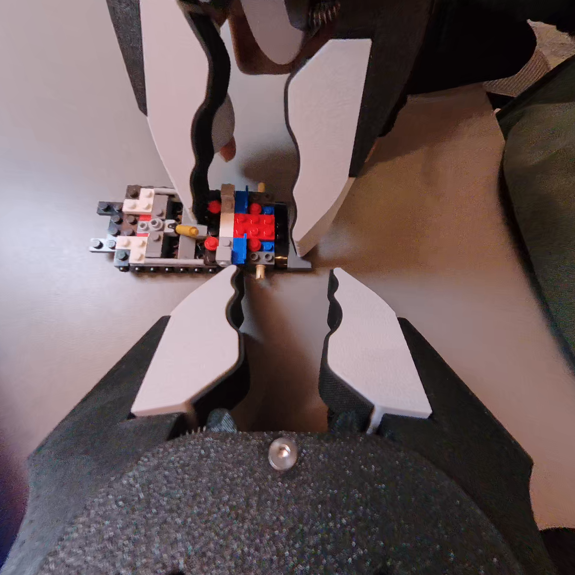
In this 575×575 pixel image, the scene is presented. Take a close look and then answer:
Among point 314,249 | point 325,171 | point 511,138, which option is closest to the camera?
point 325,171

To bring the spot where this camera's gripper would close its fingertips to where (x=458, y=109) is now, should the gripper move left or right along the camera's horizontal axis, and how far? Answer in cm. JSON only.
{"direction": "right", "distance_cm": 14.6}

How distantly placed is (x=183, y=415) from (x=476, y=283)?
7.40 inches

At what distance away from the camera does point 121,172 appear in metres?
0.161

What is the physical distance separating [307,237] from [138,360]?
3.60 inches

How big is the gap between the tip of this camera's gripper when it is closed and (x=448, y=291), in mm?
110

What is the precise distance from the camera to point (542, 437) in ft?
0.459

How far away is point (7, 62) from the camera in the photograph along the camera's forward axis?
0.573 feet

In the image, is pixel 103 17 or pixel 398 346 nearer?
pixel 398 346

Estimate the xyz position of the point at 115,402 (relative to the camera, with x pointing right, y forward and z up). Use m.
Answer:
(-0.044, 0.061, -0.029)

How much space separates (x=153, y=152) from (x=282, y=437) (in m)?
0.194

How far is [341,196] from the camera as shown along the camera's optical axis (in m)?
0.107

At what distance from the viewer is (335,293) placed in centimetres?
10.3

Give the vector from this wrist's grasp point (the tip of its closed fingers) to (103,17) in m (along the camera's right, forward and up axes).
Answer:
(-0.148, 0.052, 0.209)

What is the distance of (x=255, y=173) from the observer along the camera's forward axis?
17.0 cm

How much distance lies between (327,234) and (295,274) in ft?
0.120

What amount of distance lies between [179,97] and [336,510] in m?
0.137

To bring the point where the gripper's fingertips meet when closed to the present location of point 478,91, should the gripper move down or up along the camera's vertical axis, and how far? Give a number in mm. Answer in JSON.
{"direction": "up", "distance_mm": 164}

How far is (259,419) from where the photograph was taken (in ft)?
0.425

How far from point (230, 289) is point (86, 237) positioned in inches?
4.35

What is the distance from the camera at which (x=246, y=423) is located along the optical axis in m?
0.128

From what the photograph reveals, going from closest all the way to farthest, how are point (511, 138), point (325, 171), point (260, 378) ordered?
point (325, 171) → point (260, 378) → point (511, 138)

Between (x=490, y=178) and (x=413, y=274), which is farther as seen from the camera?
(x=490, y=178)

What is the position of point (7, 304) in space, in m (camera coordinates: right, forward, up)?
(-0.154, 0.133, -0.009)

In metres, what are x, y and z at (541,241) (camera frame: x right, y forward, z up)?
(0.157, 0.149, 0.028)

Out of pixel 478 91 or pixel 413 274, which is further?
pixel 478 91

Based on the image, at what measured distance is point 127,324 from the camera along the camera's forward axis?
0.136 m
